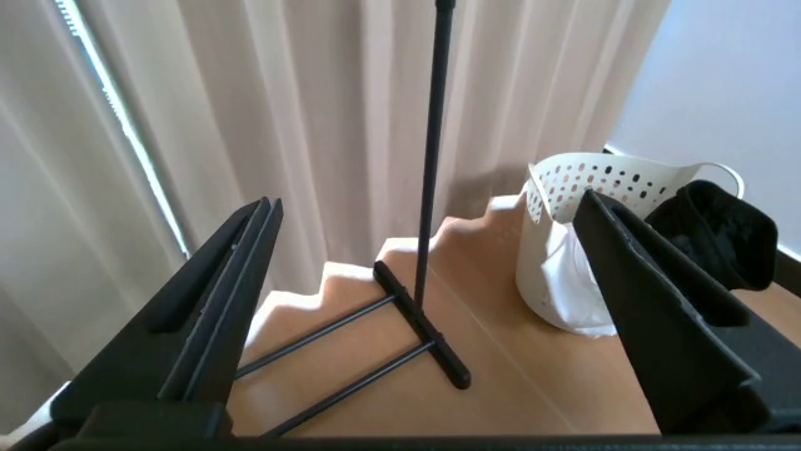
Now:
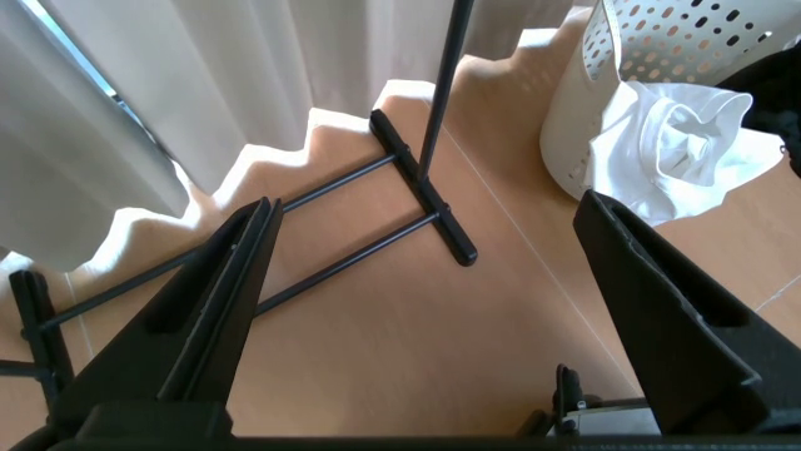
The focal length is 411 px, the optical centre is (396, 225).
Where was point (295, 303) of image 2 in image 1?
[307, 428]
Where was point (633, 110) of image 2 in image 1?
[566, 240]
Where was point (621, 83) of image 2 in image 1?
[554, 222]
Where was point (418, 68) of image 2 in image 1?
[410, 228]
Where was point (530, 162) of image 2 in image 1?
[509, 296]
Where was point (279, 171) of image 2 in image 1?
[297, 312]
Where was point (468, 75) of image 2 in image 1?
[452, 232]
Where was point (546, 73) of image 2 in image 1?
[514, 228]
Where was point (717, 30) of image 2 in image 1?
[630, 188]
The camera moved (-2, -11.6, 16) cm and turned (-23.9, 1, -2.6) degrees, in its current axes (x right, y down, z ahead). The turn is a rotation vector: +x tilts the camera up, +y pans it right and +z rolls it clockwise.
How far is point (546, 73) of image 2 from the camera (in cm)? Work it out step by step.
In image 1: (514, 228)
Lens distortion: small
With the camera's turn undone = (514, 228) rotated by (23.9, -1, 2.6) degrees = (520, 53)
Shift in x = 520 - 546 = -26 px
Pixels from centre = 520 - 396 = 124 px
Depth = (focal length × move right - pixels from centre × move ahead) / shift = (411 × (-2) - 124 × 16) / (-26) = (-822 - 1984) / (-26) = -2806 / (-26) = 107.9 cm
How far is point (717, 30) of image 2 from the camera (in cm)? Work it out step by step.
In image 1: (630, 188)
Lens distortion: small
With the camera's turn undone = (630, 188) rotated by (23.9, -1, 2.6) degrees = (656, 11)
Shift in x = 656 - 717 = -61 px
Pixels from centre = 656 - 396 = 260 px
Depth = (focal length × move right - pixels from centre × move ahead) / shift = (411 × (-2) - 260 × 16) / (-61) = (-822 - 4160) / (-61) = -4982 / (-61) = 81.7 cm
